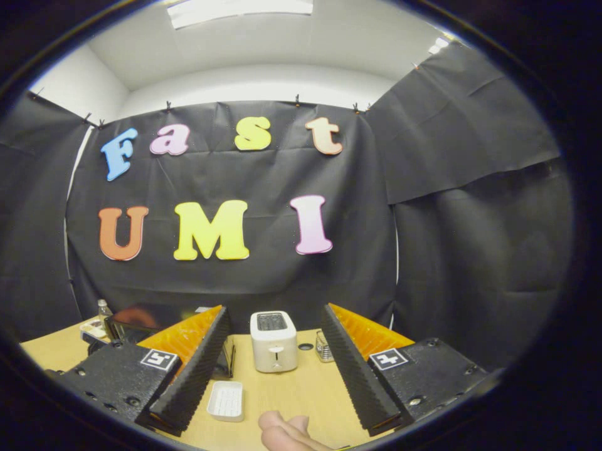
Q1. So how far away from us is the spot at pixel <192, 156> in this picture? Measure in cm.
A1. The camera is 84.6 cm from the spot at pixel <192, 156>.

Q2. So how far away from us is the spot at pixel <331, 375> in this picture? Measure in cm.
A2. The camera is 41.7 cm from the spot at pixel <331, 375>.

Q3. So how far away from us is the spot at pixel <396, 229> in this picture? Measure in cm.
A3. The camera is 95.7 cm from the spot at pixel <396, 229>.

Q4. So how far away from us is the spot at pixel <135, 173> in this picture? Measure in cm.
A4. The camera is 73.9 cm from the spot at pixel <135, 173>.

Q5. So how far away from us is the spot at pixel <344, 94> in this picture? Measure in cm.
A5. The camera is 111.3 cm from the spot at pixel <344, 94>.

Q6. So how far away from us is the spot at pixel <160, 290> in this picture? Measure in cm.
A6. The camera is 70.8 cm from the spot at pixel <160, 290>.

